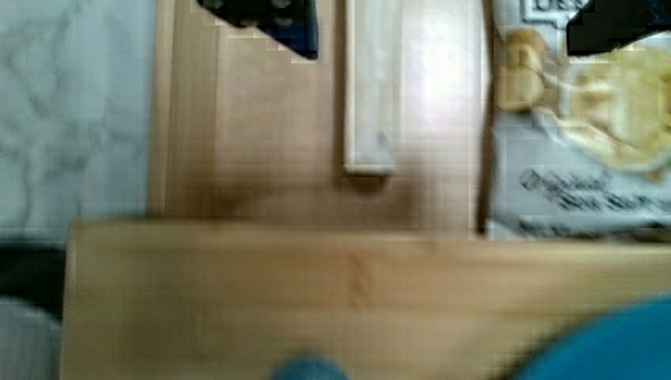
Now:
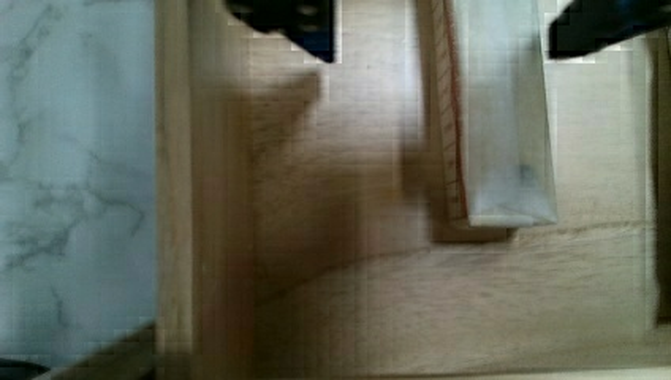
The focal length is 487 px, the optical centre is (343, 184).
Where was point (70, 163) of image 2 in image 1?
[92, 107]
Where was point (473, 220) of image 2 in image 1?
[349, 168]
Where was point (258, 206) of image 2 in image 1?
[217, 147]
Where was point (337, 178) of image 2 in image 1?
[272, 133]
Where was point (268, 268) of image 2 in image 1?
[221, 188]
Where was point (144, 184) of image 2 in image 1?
[143, 126]
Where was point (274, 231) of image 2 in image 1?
[227, 164]
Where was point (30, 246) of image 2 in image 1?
[62, 161]
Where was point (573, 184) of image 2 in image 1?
[428, 151]
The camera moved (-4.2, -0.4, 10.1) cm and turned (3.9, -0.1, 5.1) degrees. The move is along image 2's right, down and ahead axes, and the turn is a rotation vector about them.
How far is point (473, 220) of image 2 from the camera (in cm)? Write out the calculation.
In image 1: (349, 168)
Lens distortion: small
With the camera's turn undone = (349, 168) rotated by (-3.9, 0.1, -5.1) degrees = (350, 201)
Disparity in x = 350 - 473 = -123 px
Pixels from centre = 350 - 343 = 7 px
Depth = (focal length * move right - pixels from centre * move ahead) / disparity = (487 * (-4.2) - 7 * 10.1) / (-123) = (-2045.4 - 70.7) / (-123) = -2116.1 / (-123) = 17.2 cm
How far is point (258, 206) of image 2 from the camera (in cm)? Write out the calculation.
In image 1: (217, 147)
Lens distortion: small
With the camera's turn undone = (217, 147) rotated by (-3.9, 0.1, -5.1) degrees = (217, 191)
Disparity in x = 217 - 258 = -41 px
Pixels from centre = 217 - 343 = -126 px
Depth = (focal length * move right - pixels from centre * move ahead) / disparity = (487 * (-4.2) - (-126) * 10.1) / (-41) = (-2045.4 - (-1272.6)) / (-41) = -772.8 / (-41) = 18.8 cm
